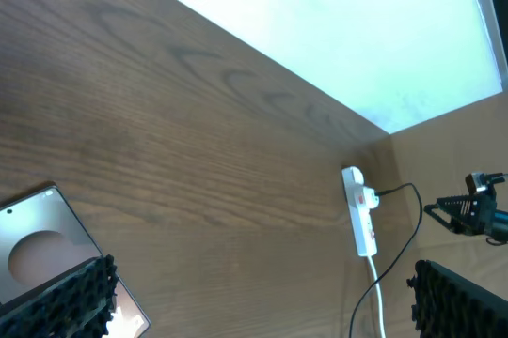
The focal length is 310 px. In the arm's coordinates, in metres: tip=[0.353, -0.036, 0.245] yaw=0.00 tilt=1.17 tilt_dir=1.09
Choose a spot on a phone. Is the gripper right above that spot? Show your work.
Phone: at (29, 238)
Going straight down, the gripper lands at: (35, 310)
Error right in the image ≈ -0.023 m
Error up in the image ≈ 0.052 m
Image right, in the arm's axes = (cos(yaw), sin(yaw)) = (cos(0.00), sin(0.00)) = (1.000, 0.000)
Image up, in the arm's axes = (-sin(yaw), cos(yaw)) = (0.000, 1.000)
Move = error right · image right + error up · image up = -0.023 · (1.000, 0.000) + 0.052 · (0.000, 1.000) = (-0.023, 0.052) m
Goal = tip + move = (0.353, -0.036) + (-0.023, 0.052) = (0.330, 0.016) m
Distance to move = √((-0.023)² + 0.052²) = 0.057 m
Lined up (within 0.02 m)? 0.057 ≥ 0.02, so no
